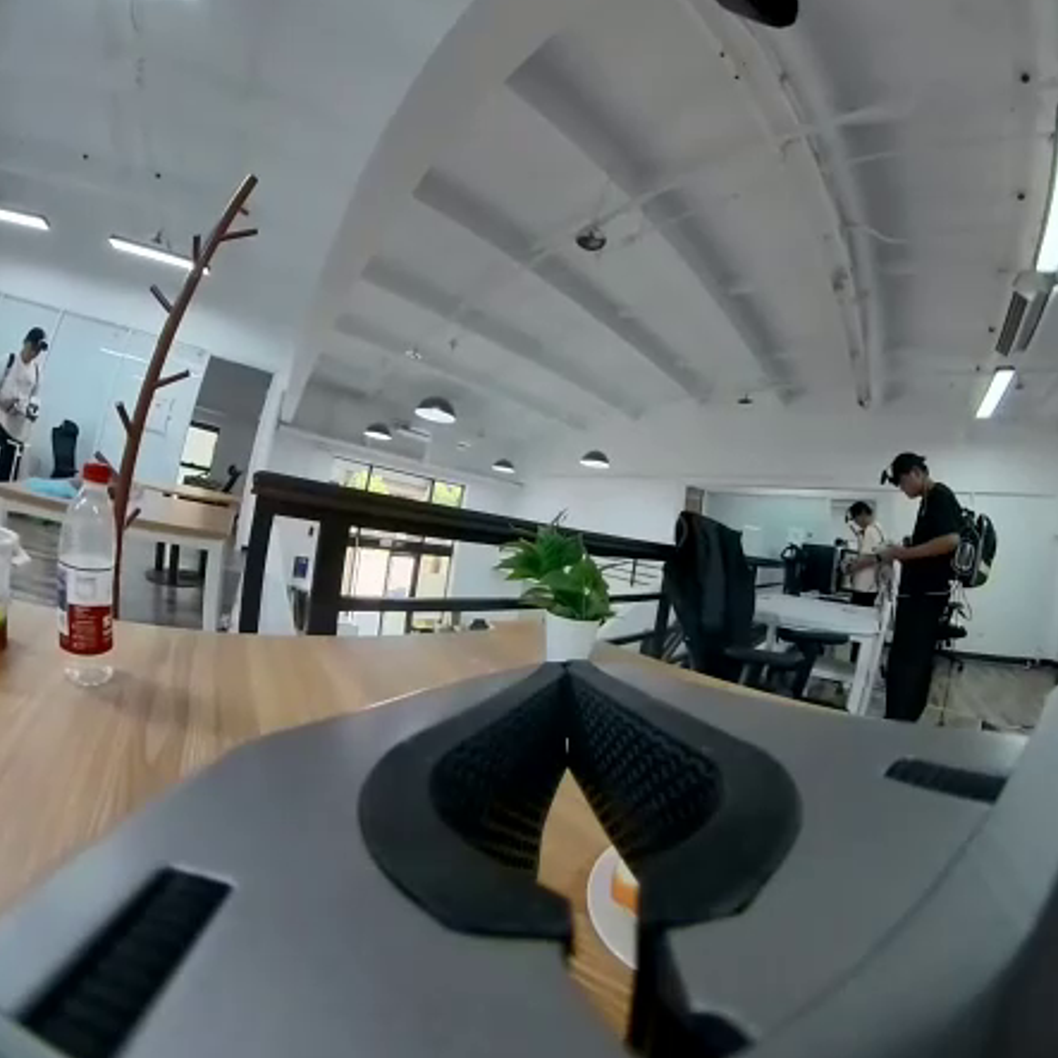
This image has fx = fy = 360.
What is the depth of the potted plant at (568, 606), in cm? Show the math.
Physical size: about 24.1 cm
Edge pixels: (532, 538), (591, 650)
Apparent size = sqrt((591 - 532)^2 + (650 - 538)^2) = 127 px
Depth = focal length * physical size / apparent size = 360 * 24.1 / 127 = 68.3 cm
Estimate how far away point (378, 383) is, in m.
6.039
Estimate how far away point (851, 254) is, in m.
2.064
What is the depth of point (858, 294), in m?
2.434
